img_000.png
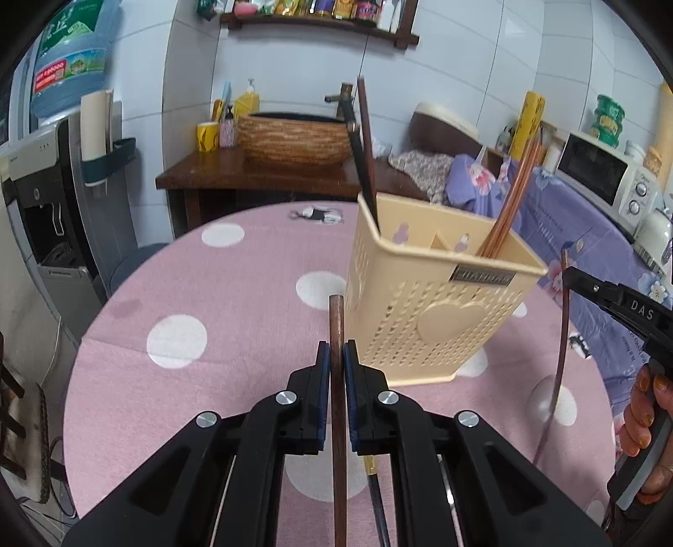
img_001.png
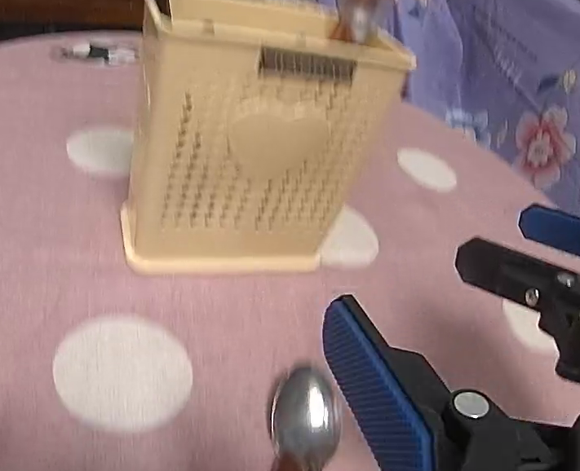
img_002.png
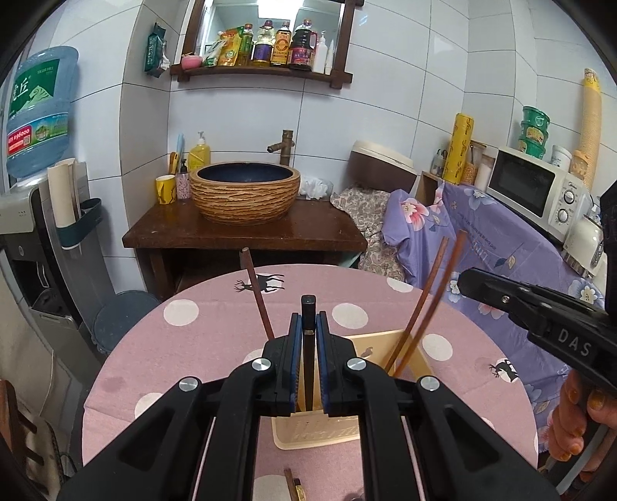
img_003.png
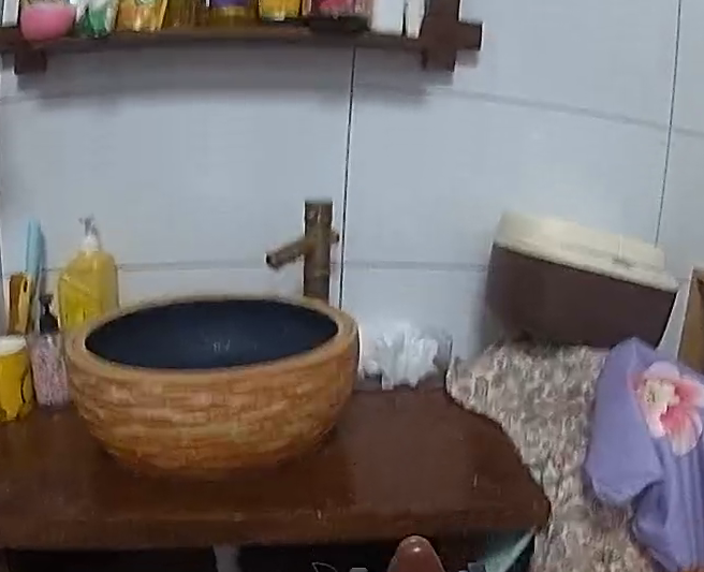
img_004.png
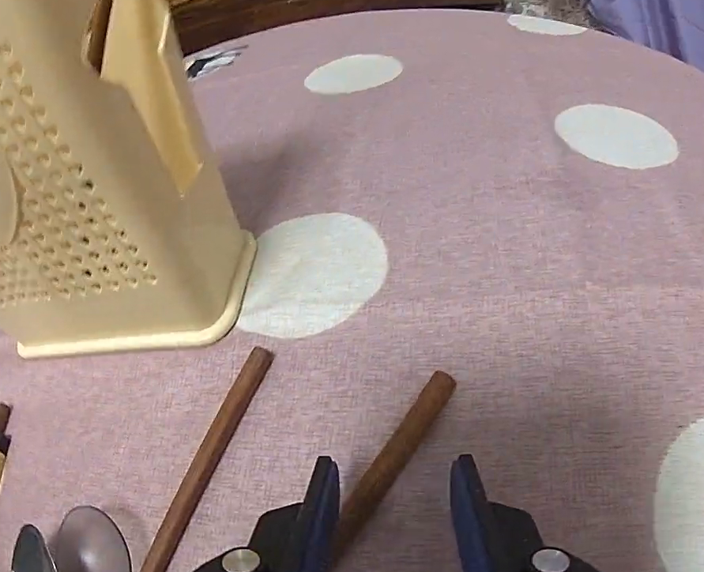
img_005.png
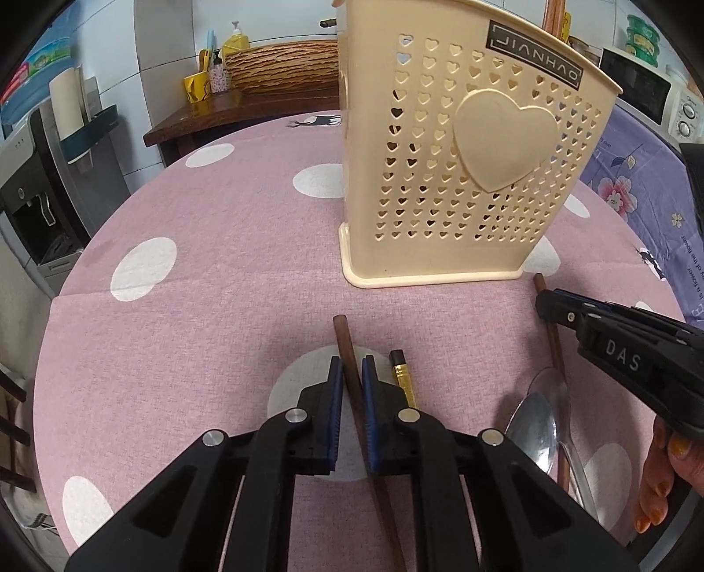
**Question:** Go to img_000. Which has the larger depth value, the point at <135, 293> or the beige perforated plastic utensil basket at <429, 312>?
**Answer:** The point at <135, 293>

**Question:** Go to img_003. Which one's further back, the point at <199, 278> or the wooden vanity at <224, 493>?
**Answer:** The point at <199, 278>

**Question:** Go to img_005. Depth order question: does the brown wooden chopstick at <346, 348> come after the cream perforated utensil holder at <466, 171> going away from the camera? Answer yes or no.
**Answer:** Yes

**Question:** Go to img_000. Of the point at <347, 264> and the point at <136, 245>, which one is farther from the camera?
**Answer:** The point at <136, 245>

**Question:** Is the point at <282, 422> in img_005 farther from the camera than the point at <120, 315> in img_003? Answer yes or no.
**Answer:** No

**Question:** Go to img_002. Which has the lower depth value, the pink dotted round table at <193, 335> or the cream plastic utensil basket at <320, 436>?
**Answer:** The cream plastic utensil basket

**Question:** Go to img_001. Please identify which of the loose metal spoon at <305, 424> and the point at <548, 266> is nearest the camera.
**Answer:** The point at <548, 266>

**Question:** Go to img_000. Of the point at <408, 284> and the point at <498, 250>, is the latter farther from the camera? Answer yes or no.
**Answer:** Yes

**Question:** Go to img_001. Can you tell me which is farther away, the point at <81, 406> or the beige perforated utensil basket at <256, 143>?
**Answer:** The beige perforated utensil basket at <256, 143>

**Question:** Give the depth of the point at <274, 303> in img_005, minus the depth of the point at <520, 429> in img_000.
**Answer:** -4.4 centimetres

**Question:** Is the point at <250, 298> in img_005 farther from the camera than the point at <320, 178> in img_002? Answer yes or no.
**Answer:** No

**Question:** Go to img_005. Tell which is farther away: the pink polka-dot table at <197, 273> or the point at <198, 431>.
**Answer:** The pink polka-dot table at <197, 273>

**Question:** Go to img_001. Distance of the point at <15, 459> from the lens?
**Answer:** Approx. 18.2 centimetres

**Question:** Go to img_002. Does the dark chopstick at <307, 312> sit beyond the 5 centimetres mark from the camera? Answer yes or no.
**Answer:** Yes

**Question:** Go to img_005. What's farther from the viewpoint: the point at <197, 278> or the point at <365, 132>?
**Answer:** The point at <197, 278>

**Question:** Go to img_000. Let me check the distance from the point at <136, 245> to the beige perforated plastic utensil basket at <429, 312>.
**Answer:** Approx. 98.6 centimetres

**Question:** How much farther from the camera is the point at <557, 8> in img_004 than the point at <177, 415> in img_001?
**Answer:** 29.4 centimetres

